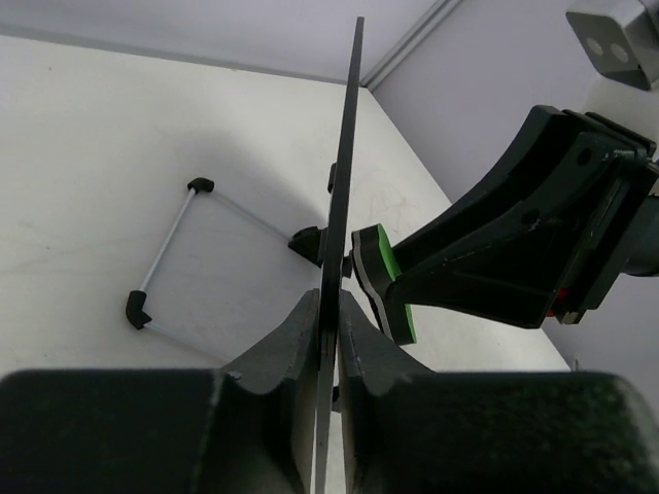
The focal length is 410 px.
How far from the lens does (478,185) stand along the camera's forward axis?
22.5cm

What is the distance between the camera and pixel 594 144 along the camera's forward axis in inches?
6.63

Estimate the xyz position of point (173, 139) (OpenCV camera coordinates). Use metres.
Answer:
(-0.147, -0.106, 0.374)

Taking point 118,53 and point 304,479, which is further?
point 118,53

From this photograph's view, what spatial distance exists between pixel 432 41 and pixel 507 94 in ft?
0.607

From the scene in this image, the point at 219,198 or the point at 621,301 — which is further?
the point at 621,301

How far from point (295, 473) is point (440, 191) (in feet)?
2.616

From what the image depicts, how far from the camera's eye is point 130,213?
0.991 ft

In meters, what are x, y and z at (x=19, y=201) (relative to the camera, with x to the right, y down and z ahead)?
(-0.198, -0.033, 0.253)

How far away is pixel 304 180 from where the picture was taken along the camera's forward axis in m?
0.490

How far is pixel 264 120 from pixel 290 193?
0.112 meters

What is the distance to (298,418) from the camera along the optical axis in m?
0.062

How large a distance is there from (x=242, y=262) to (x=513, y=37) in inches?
27.63

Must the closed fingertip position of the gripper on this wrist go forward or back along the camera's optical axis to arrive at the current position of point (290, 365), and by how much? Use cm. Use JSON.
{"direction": "back", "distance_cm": 6.9}

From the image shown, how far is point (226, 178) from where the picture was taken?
0.395 m

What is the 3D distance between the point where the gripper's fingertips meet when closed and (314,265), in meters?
0.269

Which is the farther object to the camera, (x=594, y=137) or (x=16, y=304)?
(x=16, y=304)

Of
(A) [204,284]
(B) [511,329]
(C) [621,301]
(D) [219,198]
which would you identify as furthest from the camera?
(C) [621,301]

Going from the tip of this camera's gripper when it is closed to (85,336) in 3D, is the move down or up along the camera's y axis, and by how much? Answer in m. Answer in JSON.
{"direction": "down", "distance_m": 0.032}

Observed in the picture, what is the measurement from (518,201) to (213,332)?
0.222 m

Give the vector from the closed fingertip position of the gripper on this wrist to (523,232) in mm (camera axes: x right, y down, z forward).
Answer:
(90, -27, 36)

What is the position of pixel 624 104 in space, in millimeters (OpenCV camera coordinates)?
(135, -69, 184)

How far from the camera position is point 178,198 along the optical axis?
1.122ft

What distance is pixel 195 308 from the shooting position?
29.8 cm

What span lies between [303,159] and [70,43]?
10.32 inches

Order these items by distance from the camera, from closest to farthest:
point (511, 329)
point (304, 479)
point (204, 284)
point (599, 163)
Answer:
point (304, 479)
point (599, 163)
point (204, 284)
point (511, 329)

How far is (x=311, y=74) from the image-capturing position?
717 mm
